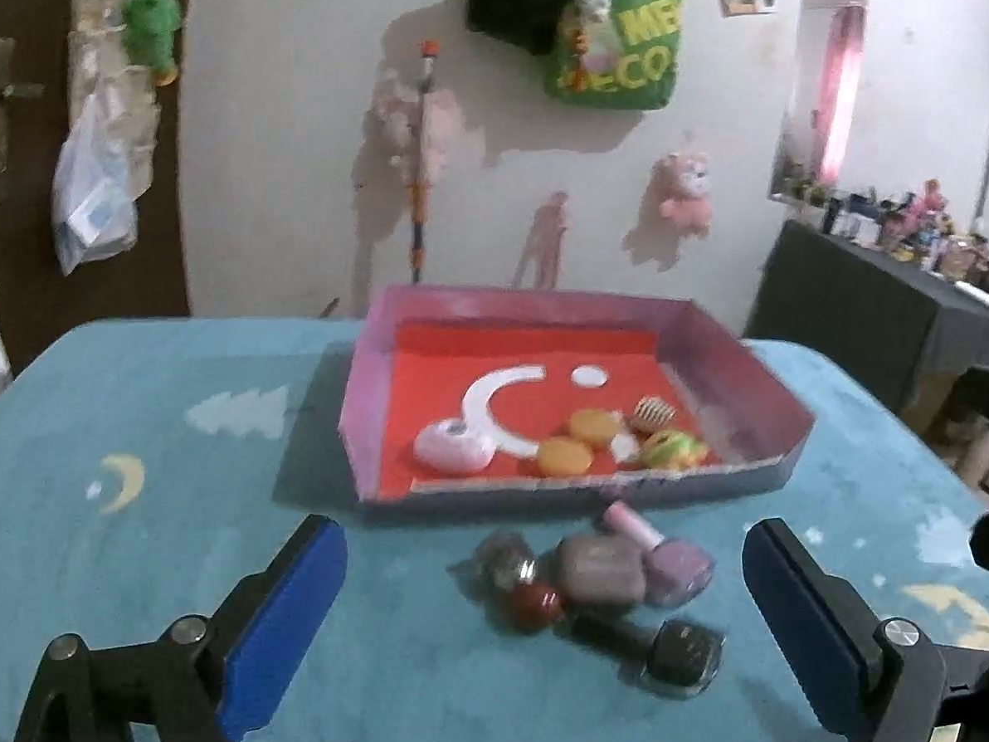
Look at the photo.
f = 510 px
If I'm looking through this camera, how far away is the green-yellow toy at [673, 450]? 334 mm
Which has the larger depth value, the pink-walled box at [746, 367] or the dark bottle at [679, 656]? The pink-walled box
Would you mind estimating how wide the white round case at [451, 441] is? 48 mm
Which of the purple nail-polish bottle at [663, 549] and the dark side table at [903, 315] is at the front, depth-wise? The purple nail-polish bottle
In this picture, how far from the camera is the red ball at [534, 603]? 235 mm
